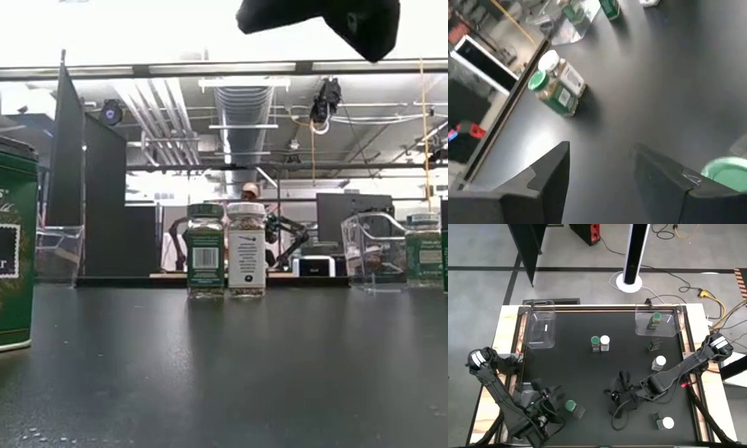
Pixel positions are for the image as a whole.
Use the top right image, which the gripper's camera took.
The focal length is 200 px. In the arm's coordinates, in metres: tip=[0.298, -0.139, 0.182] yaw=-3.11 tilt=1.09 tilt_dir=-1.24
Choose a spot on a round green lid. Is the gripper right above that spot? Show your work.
Round green lid: at (738, 174)
Spot straight below the gripper: (671, 214)
Offset right in the picture ≈ 0.067 m
Offset up in the picture ≈ 0.001 m
Picture right, in the arm's axes = (cos(yaw), sin(yaw)) = (cos(-3.11), sin(-3.11)) = (-1.000, -0.032)
Picture up, in the arm's axes = (-sin(yaw), cos(yaw)) = (0.032, -1.000)
Move = offset right × picture right + offset up × picture up = 0.067 × (-1.000, -0.032) + 0.001 × (0.032, -1.000) = (-0.067, -0.003) m
New position = tip + move = (0.298, -0.139) + (-0.067, -0.003) = (0.231, -0.142) m
Distance to move = √((-0.067)² + (-0.003)²) = 0.067 m
Lined up (within 0.02 m)? 0.067 ≥ 0.02, so no
